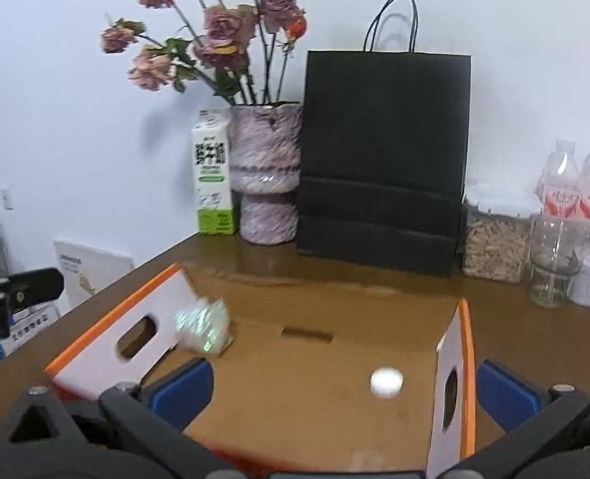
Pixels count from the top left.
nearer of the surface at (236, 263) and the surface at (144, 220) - The surface at (236, 263)
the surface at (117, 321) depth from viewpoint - 15 in
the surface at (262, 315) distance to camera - 18 in
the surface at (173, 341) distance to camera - 17 in
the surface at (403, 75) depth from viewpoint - 21 in
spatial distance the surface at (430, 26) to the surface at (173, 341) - 24 in
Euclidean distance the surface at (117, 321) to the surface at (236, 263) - 12 in
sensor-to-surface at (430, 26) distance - 23 in
